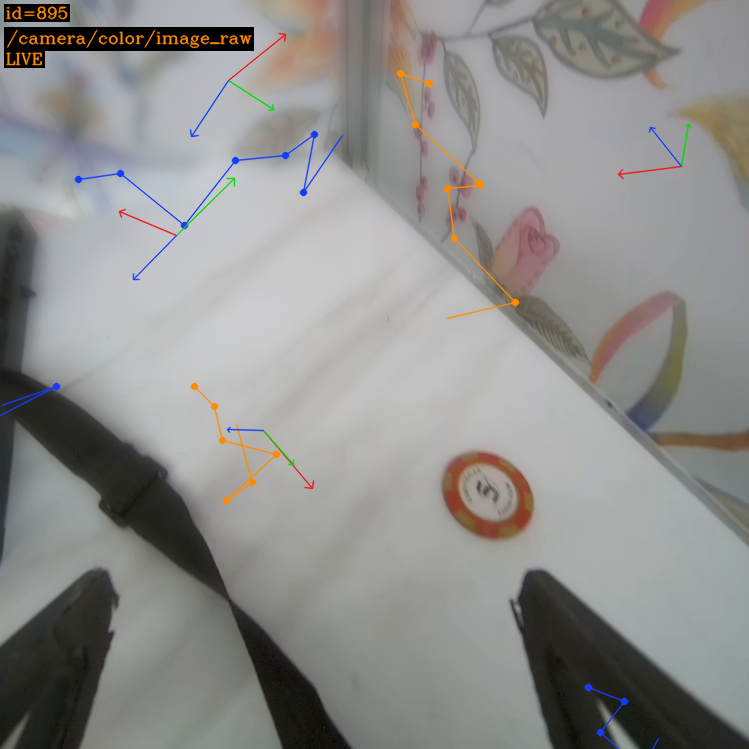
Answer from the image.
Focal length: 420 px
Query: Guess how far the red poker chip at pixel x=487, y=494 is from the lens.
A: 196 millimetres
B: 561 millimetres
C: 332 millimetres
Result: A
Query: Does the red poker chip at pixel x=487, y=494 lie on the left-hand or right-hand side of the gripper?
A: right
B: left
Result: A
